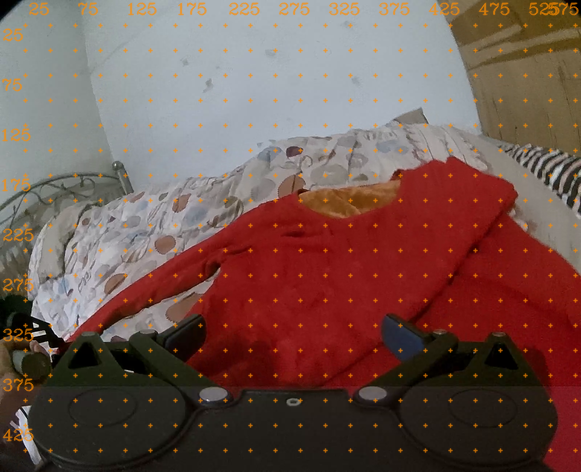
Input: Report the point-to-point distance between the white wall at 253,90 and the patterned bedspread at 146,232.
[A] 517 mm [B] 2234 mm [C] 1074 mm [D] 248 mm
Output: C
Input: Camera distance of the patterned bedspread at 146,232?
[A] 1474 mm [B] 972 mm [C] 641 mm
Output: C
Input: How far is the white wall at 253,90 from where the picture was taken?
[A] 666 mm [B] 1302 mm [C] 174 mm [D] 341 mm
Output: B
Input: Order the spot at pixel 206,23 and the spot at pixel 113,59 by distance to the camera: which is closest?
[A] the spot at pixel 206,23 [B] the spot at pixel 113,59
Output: A
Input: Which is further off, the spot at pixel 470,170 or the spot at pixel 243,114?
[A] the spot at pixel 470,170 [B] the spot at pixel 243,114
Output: B
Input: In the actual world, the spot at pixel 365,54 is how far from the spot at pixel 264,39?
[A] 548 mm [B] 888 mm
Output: A
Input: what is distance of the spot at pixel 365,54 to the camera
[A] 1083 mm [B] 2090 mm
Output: A
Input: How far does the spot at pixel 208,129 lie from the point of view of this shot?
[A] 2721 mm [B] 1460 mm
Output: B
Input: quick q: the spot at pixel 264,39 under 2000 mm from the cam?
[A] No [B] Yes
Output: B
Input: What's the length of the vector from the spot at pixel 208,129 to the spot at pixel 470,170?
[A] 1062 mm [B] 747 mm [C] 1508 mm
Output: C
